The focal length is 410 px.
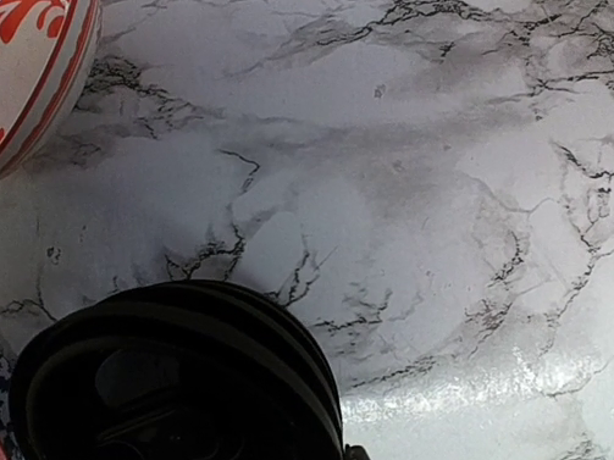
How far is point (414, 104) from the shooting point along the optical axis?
0.462 feet

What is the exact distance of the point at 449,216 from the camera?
14.0 cm

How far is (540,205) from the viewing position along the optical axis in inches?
5.44

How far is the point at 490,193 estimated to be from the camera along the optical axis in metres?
0.139

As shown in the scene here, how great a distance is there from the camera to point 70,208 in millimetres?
149

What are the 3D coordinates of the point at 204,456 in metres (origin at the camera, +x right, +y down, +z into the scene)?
(-0.028, 0.061, 0.097)

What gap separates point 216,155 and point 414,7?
0.309ft

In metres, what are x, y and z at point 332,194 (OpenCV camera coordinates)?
(0.009, -0.012, 0.143)

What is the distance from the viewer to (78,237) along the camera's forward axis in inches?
5.87

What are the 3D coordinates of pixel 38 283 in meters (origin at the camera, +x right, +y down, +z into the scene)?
(-0.116, 0.022, 0.151)

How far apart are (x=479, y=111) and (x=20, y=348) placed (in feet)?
0.715

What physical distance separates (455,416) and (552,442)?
51 mm

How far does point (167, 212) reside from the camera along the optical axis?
14.6 centimetres

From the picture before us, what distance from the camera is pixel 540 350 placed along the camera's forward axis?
0.139 m

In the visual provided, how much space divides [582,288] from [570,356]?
0.028 metres

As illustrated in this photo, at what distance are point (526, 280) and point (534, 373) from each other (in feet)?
0.127

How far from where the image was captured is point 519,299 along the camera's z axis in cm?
13.9

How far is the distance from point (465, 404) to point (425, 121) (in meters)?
0.108
